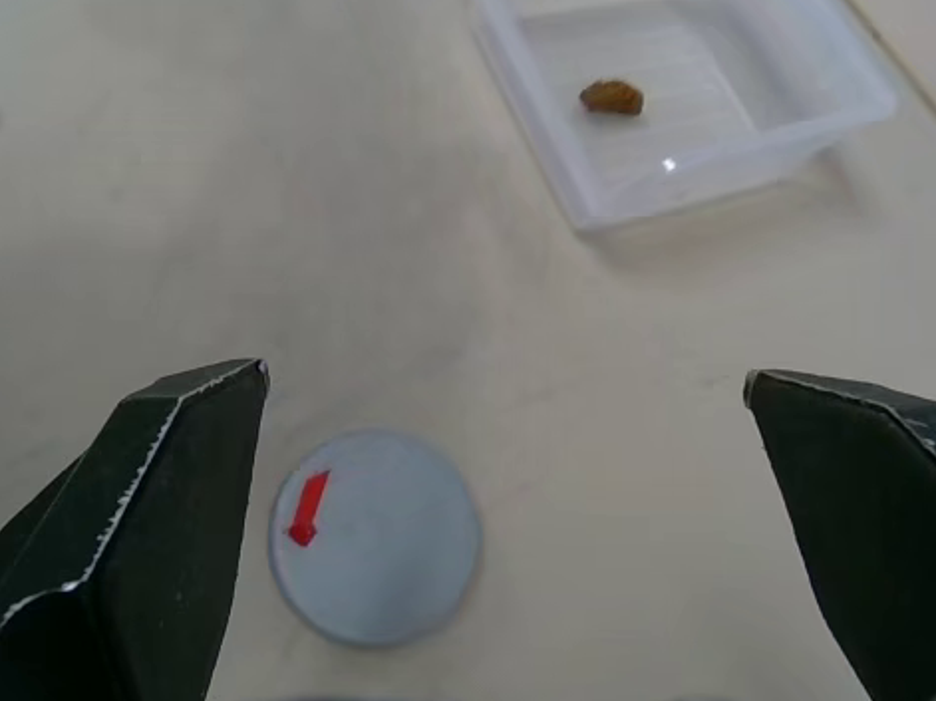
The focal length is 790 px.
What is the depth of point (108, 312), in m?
0.191
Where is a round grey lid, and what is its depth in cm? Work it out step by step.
Position in the image: (372, 525)
Edge pixels: (374, 431), (374, 644)
Span in pixels = 644 - 431 = 213 px
Physical span ≈ 4.9 cm
Depth = focal length · physical span / span in pixels = 790 · 4.9 / 213 = 18.2 cm
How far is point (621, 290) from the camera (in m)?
0.235
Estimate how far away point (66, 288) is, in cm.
19.1
